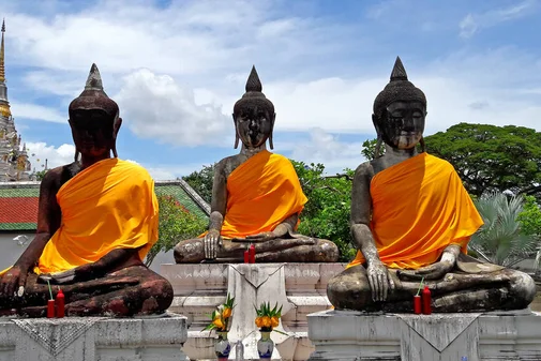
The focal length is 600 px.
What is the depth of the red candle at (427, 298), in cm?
491.4
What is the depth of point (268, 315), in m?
5.93
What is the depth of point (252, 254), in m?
8.17
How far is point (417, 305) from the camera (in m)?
4.92
